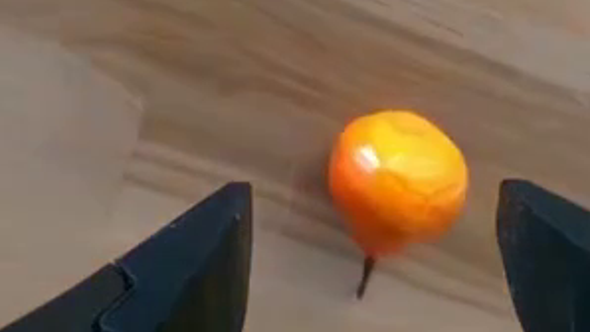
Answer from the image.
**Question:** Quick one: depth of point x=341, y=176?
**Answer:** roughly 14.9 centimetres

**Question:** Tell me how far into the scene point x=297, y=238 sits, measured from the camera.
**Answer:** roughly 16.6 centimetres

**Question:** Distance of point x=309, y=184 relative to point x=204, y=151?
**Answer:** roughly 2.7 centimetres

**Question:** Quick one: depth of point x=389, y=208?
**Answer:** roughly 14.6 centimetres

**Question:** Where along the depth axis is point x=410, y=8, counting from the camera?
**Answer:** roughly 15.4 centimetres

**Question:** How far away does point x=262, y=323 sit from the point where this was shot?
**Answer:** roughly 17.1 centimetres

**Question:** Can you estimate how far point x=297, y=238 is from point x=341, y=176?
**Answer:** roughly 2.5 centimetres

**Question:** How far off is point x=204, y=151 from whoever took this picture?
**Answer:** roughly 15.8 centimetres

